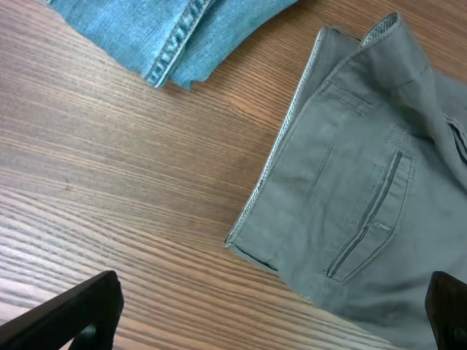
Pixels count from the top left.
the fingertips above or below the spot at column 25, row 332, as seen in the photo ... Above
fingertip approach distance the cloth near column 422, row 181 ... 20 cm
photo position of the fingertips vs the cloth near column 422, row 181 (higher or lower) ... Lower
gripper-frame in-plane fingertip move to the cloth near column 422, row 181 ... Right: 14 cm, down: 6 cm
